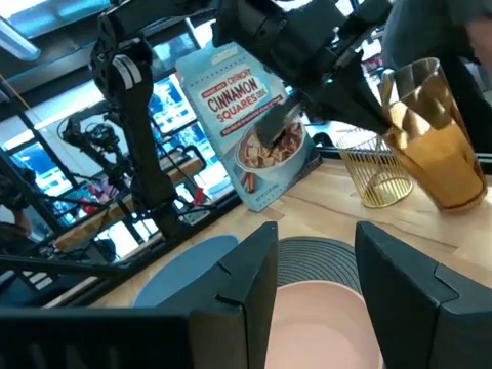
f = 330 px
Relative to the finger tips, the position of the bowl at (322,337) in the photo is lower.
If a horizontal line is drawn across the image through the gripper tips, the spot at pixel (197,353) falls below it.
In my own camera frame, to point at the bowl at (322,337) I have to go down.
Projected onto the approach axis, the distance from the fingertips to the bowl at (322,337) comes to 0.142 m.
